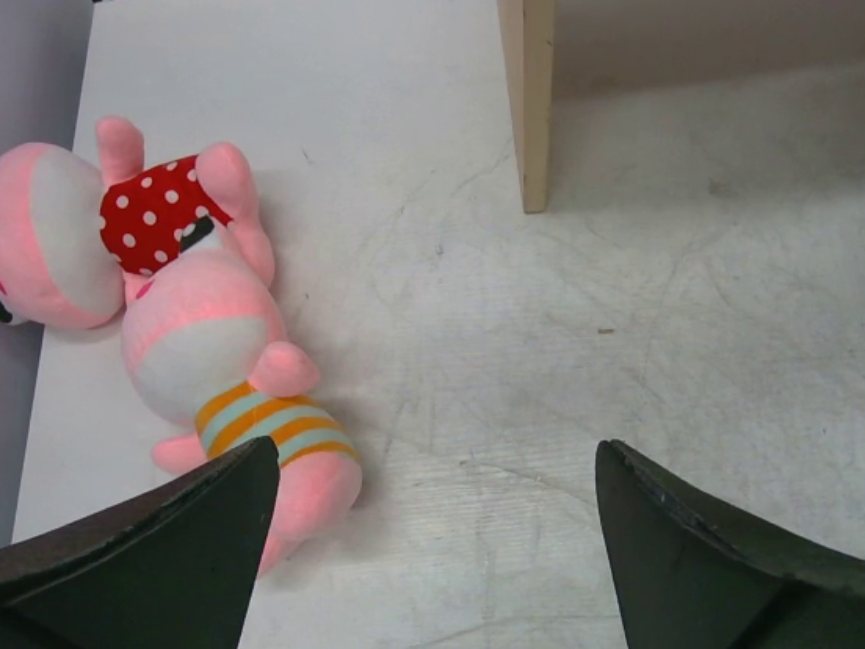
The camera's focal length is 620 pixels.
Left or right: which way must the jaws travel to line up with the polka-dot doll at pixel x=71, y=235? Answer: The polka-dot doll at pixel x=71, y=235? left.
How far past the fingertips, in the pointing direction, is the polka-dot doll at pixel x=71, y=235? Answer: Roughly 21.7 cm ahead of the tips.
